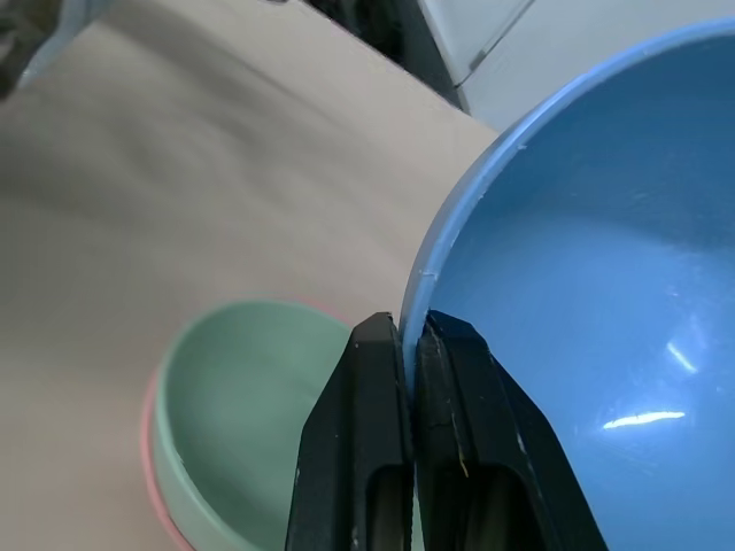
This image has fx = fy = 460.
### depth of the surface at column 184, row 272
Close to 27.5 centimetres.

